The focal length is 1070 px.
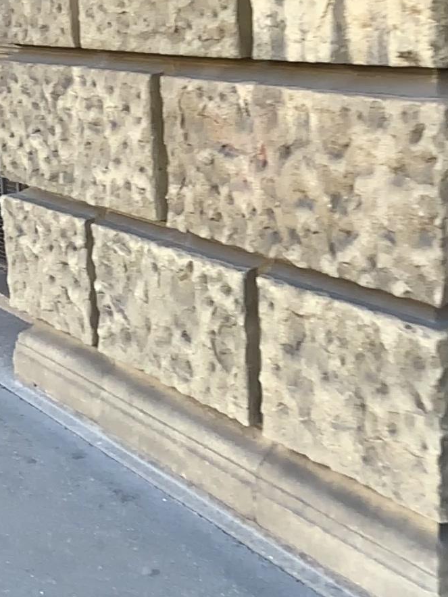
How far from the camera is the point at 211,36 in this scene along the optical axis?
277 cm

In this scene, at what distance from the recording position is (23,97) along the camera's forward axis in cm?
368

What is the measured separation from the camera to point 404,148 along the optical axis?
227 centimetres

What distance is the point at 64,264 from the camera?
12.3 ft

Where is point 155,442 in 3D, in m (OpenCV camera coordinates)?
(-0.21, 0.44, 3.40)

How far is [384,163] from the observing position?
2325 millimetres

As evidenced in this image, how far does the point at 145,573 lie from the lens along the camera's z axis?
290 centimetres

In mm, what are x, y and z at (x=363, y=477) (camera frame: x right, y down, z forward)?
(336, 427, 2621)

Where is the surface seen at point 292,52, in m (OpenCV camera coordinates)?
(0.16, -0.58, 2.50)

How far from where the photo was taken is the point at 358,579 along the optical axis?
2.70m

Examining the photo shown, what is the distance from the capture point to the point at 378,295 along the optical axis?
2467 mm

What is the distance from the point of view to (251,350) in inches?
114
